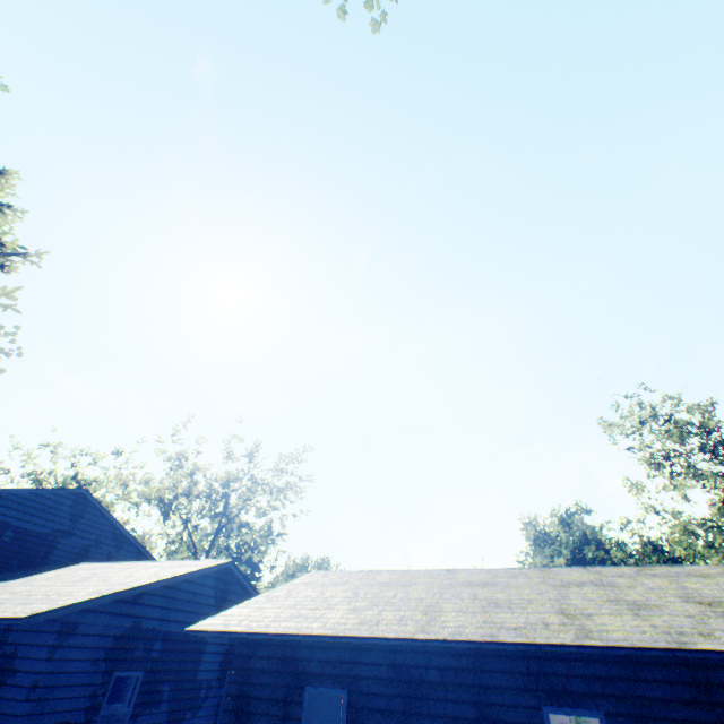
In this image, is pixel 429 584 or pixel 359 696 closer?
pixel 359 696

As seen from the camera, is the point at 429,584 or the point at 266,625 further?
the point at 429,584

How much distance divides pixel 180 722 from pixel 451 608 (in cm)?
950

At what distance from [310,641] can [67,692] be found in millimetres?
5736

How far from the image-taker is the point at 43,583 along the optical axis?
448 inches

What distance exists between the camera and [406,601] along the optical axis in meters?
9.59

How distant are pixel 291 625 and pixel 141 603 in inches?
210

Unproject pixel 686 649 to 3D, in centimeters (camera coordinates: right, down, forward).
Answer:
(527, 468, 589)

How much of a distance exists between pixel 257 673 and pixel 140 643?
4091 mm

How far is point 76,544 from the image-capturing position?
18188 millimetres

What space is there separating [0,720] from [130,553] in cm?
1464

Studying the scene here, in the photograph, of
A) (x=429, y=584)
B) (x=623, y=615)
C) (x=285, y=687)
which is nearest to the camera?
(x=623, y=615)

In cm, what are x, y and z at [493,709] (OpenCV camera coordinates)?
(259, 682, 710)

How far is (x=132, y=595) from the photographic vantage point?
408 inches

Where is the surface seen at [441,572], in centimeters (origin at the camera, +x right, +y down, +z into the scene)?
(279, 738, 1266)

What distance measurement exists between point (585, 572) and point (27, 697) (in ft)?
47.6

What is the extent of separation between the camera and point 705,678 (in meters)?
6.47

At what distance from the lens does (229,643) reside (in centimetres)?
1344

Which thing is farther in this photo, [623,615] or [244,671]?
[244,671]

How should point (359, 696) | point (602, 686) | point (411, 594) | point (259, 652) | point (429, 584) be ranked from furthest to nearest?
point (429, 584)
point (411, 594)
point (259, 652)
point (359, 696)
point (602, 686)

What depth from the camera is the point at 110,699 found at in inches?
646

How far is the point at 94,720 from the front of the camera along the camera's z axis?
891 centimetres

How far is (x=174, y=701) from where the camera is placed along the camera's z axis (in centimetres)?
1099
